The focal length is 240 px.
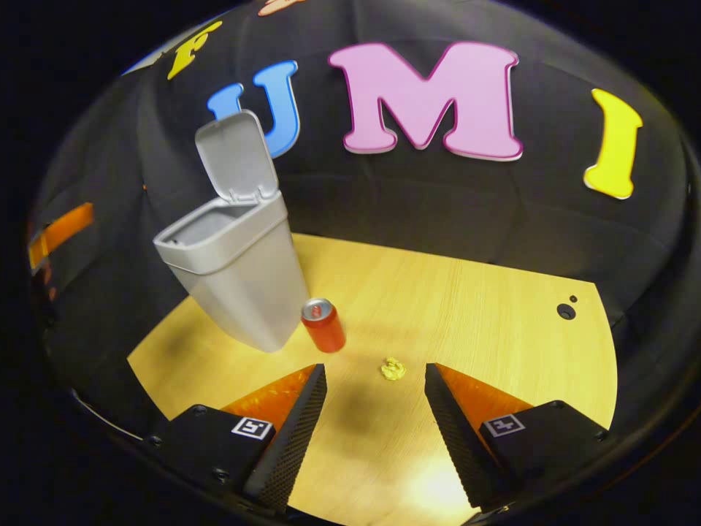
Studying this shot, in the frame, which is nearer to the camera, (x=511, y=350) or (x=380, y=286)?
(x=511, y=350)

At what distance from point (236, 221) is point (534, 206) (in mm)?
589

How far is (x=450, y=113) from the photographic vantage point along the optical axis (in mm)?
337

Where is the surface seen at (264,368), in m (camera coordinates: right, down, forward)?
(-0.190, 0.254, 0.433)

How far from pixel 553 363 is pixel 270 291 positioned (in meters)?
0.59

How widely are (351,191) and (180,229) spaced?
0.42 m

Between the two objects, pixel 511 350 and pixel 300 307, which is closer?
pixel 511 350

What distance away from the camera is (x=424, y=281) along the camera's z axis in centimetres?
55.2

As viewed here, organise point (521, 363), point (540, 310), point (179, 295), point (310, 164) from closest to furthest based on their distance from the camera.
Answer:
point (521, 363), point (540, 310), point (310, 164), point (179, 295)

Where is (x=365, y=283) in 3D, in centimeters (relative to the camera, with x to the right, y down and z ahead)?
(3.7, 5.7, 58.5)

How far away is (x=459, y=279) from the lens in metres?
0.54

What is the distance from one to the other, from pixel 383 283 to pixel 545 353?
1.412 feet

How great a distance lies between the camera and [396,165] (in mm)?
474

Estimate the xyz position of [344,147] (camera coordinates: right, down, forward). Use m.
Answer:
(-0.020, -0.304, 0.483)

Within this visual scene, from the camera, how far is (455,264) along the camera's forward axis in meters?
0.58

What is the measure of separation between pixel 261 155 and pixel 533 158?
53.3 centimetres

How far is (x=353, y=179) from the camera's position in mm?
544

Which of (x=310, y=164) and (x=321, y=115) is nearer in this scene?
(x=321, y=115)

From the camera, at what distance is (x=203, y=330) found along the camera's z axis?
1.815ft

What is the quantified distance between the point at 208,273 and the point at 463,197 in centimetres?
52.4

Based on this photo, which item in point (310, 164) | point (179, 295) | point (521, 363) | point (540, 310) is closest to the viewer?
point (521, 363)

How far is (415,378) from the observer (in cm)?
36.4

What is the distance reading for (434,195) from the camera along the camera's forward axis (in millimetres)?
492
